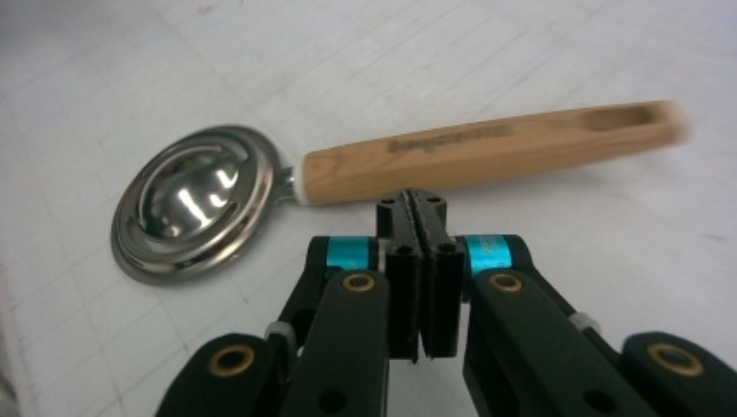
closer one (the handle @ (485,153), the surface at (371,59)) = the handle @ (485,153)
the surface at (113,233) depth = 0.148 m
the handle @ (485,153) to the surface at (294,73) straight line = 0.111 m
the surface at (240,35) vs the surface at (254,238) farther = the surface at (240,35)
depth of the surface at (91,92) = 0.203 m
